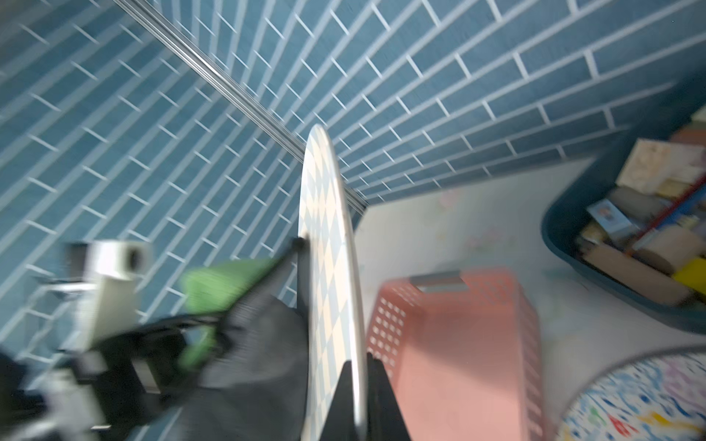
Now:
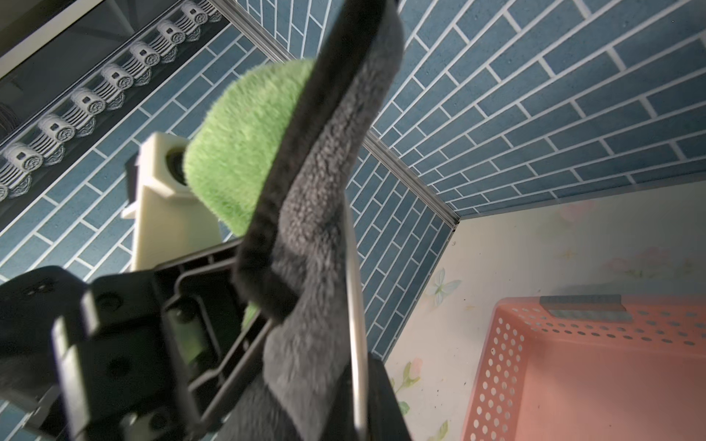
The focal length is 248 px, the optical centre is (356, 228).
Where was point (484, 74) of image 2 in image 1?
[367, 68]
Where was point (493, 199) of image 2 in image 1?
[392, 187]
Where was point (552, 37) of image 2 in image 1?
[414, 40]
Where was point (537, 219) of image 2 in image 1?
[424, 205]
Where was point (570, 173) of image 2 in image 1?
[446, 164]
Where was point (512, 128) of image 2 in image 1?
[397, 122]
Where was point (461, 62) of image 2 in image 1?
[345, 53]
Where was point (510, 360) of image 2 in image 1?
[391, 335]
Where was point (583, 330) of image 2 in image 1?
[443, 301]
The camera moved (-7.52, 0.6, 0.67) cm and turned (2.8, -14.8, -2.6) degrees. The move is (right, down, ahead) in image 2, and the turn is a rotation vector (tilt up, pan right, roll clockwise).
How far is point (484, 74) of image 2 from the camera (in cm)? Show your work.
Same point in image 1: (367, 68)
Lens distortion: small, but non-square pixels can throw off triangulation
Depth by eye: about 42.0 cm
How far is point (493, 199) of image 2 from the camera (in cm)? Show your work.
Same point in image 1: (392, 187)
Lens distortion: small
Corrected for the turn = (392, 187) rotated by (-2.8, 14.8, 2.6) degrees = (463, 200)
Parallax in x = 463 - 493 = -30 px
Pixels from centre = 463 - 356 = 107 px
Depth = (focal length * move right - pixels from centre * move ahead) / parallax = (248 * (-7.52) - 107 * 0.67) / (-30) = (-1864.96 - 71.69) / (-30) = -1936.65 / (-30) = 64.6 cm
